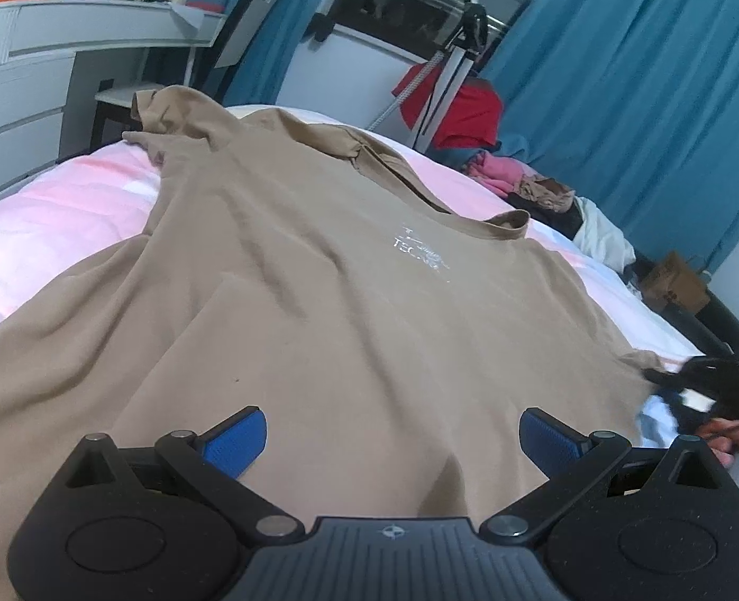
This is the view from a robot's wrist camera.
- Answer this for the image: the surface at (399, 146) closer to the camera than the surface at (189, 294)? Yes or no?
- No.
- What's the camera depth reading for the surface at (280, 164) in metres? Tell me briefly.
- Somewhere near 0.370 m.
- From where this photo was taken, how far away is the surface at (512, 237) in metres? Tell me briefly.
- Approximately 0.464 m.
